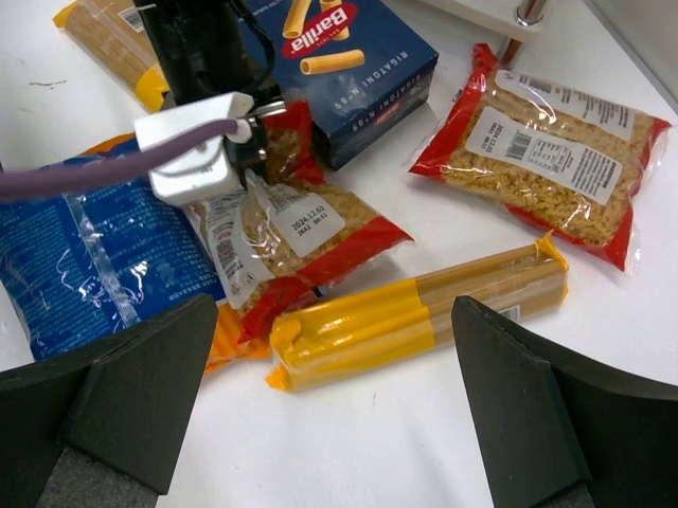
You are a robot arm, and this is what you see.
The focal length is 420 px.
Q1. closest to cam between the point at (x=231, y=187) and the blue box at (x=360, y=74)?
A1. point at (x=231, y=187)

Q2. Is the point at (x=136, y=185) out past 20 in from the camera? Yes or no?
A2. No.

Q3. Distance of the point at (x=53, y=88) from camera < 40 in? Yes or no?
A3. Yes.

